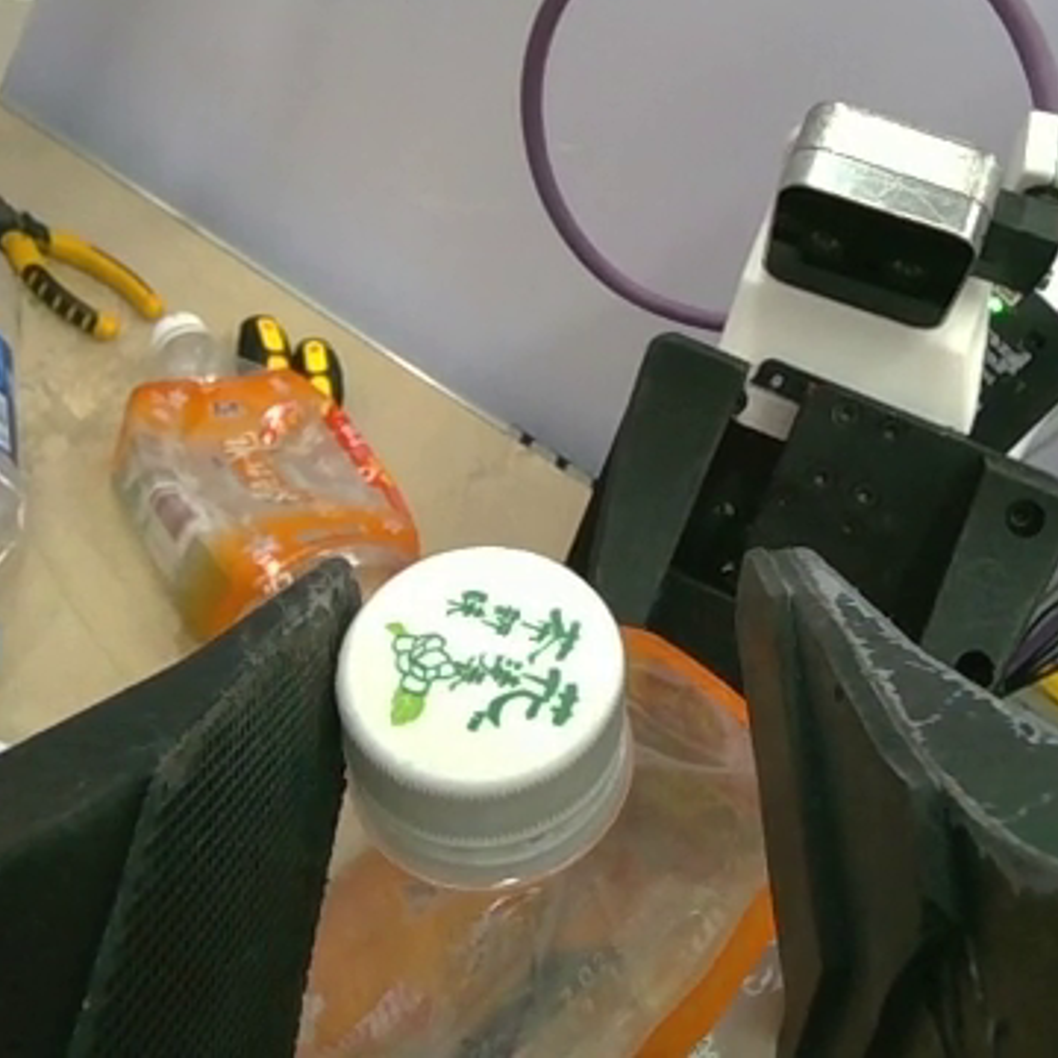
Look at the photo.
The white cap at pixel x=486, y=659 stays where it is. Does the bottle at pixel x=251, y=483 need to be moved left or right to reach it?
Right.
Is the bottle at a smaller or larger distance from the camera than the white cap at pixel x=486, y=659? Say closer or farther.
Farther.
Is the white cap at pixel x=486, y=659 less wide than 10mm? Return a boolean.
False
